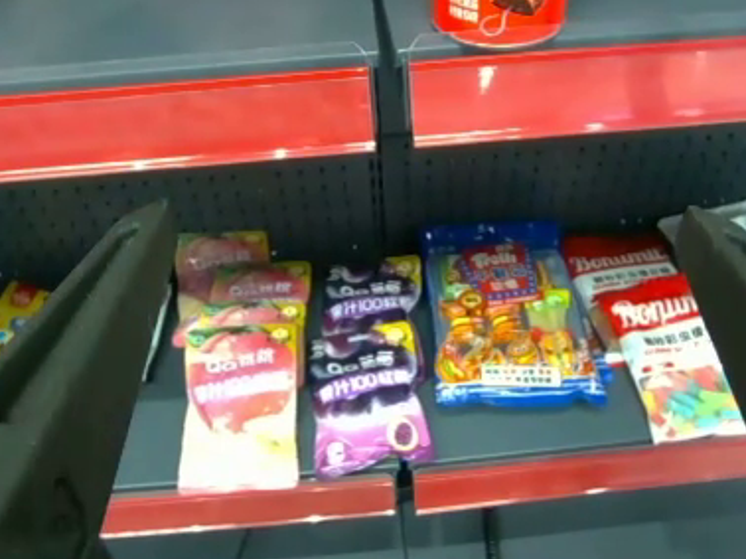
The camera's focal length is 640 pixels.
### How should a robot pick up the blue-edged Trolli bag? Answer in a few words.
Pinch it gently; the bag is flexible

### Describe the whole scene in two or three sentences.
Colourful snack packets lie on a dark store shelf with red strips along its front edges and a perforated back panel. They include pink and purple pouches, a blue-edged bag and red-and-white bags. Two dark gripper fingers reach in from the left and right sides of the view.

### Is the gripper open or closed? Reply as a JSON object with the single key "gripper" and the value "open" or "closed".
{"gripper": "open"}

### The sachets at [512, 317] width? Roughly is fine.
About 154 mm.

